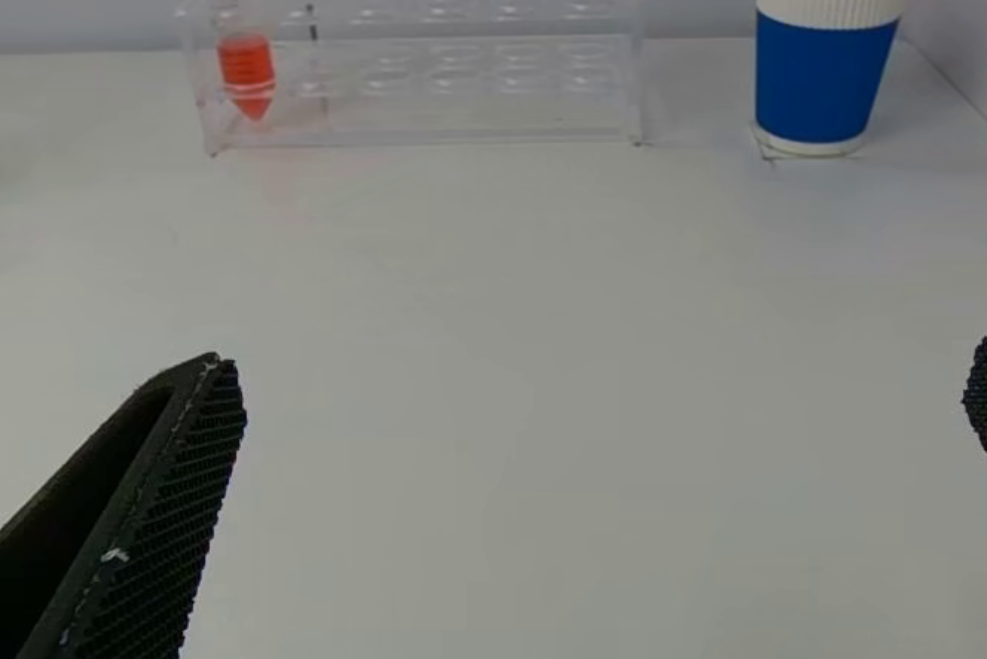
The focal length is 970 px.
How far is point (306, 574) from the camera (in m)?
0.287
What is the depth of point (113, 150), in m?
0.530
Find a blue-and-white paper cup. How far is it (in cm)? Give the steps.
Pixel: (824, 14)
Opposite edges: (755, 47), (889, 47)
Size in the image = 889 - 755 = 134 px
Physical size ≈ 6.4 cm
Depth = focal length * physical size / size in the image = 970 * 6.4 / 134 = 46.3 cm
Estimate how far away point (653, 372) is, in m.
0.362
